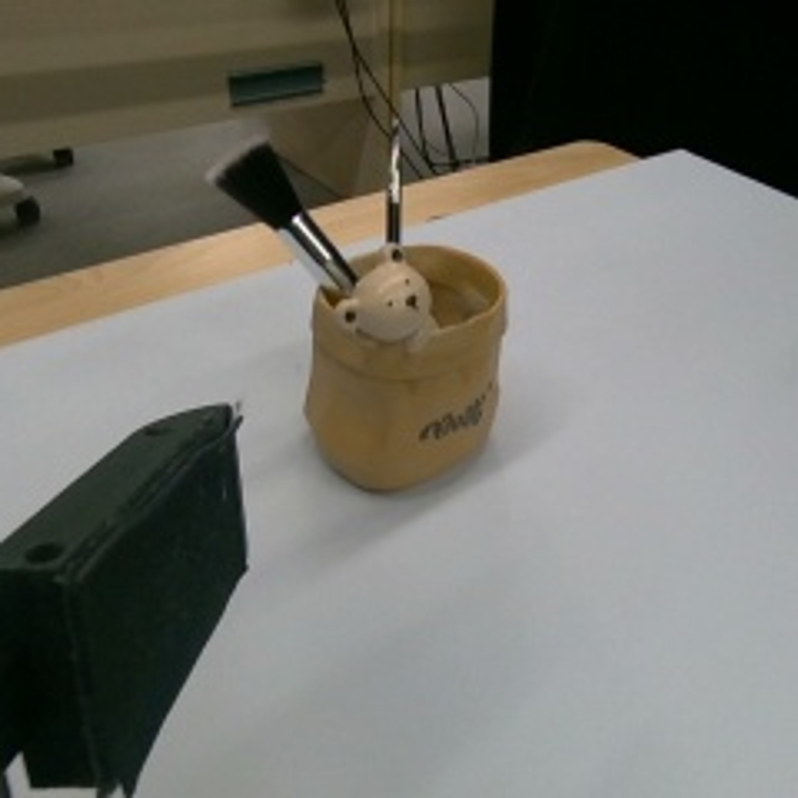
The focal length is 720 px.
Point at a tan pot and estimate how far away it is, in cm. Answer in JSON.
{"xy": [400, 407], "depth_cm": 27.5}
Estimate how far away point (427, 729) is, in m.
0.228
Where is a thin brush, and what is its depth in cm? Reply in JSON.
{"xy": [247, 174], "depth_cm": 25.3}
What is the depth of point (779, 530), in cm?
30.5
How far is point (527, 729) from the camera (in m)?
0.230
